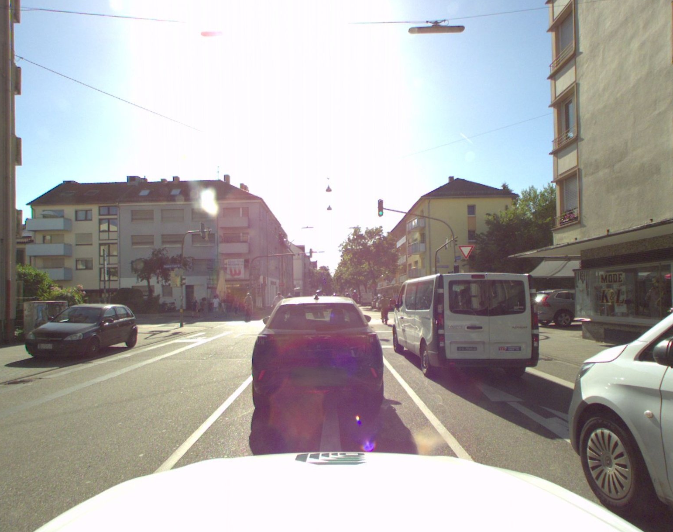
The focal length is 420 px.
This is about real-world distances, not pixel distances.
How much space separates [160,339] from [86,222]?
126 feet

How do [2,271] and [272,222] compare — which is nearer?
[2,271]

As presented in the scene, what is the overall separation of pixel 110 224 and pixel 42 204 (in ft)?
22.7

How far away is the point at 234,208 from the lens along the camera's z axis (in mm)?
47622

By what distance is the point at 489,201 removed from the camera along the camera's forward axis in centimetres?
4771

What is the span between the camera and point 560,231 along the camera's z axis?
15.4 meters

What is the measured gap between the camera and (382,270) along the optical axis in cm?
5873

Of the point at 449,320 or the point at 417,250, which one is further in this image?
the point at 417,250

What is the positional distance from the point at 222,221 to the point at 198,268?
6.00 metres

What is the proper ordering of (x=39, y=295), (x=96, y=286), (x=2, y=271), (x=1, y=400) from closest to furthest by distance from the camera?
(x=1, y=400)
(x=2, y=271)
(x=39, y=295)
(x=96, y=286)

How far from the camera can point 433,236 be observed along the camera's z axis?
156ft

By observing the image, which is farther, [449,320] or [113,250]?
[113,250]

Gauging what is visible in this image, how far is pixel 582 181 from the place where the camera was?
46.2 ft

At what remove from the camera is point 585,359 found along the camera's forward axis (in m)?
3.48

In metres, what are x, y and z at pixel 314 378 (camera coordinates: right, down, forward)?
(-0.28, 1.36, 5.09)

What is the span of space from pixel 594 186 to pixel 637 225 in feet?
13.3

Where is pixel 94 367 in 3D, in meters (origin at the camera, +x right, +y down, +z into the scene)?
(-5.68, 2.35, 9.66)

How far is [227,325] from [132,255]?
93.3 feet

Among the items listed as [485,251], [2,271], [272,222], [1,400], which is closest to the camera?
[1,400]

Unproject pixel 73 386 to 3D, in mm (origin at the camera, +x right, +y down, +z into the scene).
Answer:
(-4735, 2143, 7349)

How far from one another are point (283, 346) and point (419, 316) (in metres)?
3.96

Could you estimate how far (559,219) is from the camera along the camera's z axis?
610 inches

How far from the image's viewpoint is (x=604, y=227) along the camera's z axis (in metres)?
13.0
